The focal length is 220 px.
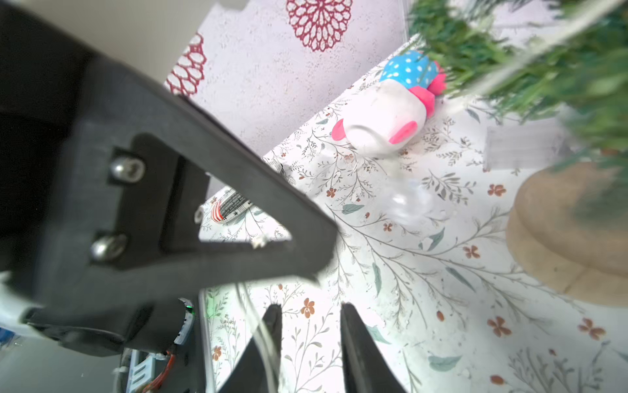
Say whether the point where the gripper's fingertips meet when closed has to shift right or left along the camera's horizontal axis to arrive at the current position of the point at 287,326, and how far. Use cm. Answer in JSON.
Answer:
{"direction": "left", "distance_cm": 2.9}

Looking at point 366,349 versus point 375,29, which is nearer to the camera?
point 366,349

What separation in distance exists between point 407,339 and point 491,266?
4.08 inches

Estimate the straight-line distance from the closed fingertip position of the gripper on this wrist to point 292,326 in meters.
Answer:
0.187

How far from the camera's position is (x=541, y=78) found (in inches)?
4.08

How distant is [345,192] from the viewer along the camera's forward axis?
34.4cm

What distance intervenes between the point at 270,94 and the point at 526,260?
0.531m

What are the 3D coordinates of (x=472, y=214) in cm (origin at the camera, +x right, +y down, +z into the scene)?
(18.0, 2.3, 24.5)

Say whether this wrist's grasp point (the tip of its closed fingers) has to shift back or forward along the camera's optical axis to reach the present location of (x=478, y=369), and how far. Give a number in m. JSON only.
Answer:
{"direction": "forward", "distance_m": 0.077}

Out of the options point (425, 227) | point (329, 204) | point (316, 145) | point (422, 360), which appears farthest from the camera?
point (316, 145)

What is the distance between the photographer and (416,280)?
229 mm

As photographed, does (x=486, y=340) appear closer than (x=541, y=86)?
No

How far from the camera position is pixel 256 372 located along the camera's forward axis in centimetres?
6.2

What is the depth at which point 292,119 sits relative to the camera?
594 mm

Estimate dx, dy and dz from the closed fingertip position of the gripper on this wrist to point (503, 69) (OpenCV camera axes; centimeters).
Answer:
(9.1, -10.5, 0.9)

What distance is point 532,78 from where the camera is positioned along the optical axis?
104 millimetres

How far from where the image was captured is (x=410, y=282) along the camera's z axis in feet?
0.755

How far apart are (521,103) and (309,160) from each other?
34.4 cm

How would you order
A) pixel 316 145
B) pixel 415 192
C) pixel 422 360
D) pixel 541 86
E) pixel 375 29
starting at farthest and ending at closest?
pixel 375 29, pixel 316 145, pixel 415 192, pixel 422 360, pixel 541 86

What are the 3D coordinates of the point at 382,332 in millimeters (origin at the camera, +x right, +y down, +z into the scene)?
(70, 128, 214)

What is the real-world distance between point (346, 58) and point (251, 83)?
26.6 centimetres

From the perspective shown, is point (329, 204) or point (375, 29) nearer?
point (329, 204)

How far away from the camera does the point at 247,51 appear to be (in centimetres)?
47.6

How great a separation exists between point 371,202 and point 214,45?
42.8cm

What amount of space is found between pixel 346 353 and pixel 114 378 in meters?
0.424

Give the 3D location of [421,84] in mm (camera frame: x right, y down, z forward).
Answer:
(177, -160, 350)

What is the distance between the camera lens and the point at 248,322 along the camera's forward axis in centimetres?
28.3
